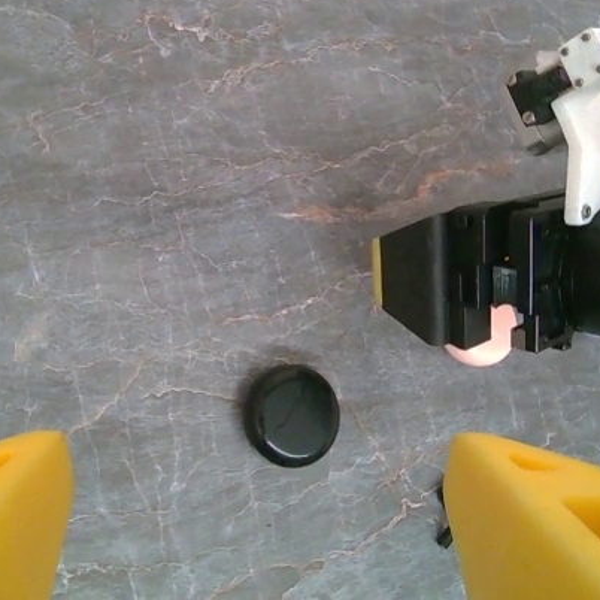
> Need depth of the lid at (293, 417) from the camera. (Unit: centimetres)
28.2 cm.
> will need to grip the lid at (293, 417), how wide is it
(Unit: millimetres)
48 mm.
